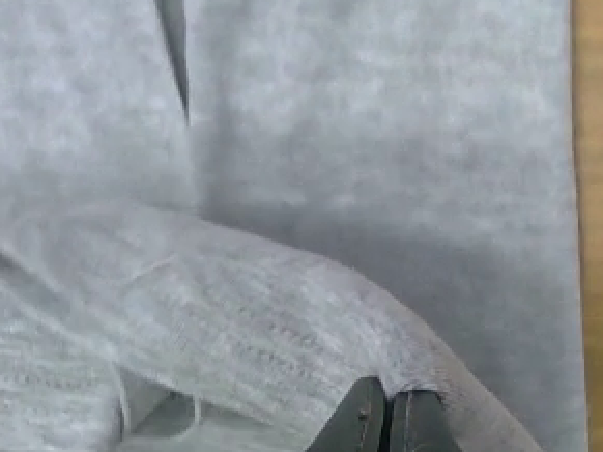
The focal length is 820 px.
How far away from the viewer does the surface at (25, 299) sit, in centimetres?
18.2 cm.
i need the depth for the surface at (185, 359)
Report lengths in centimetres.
16.5 cm.
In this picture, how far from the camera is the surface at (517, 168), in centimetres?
20.8 cm.
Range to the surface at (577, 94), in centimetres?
20.7 cm.
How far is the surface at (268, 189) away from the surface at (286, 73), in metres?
0.033 m.
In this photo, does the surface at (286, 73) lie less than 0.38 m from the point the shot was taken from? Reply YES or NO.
YES.
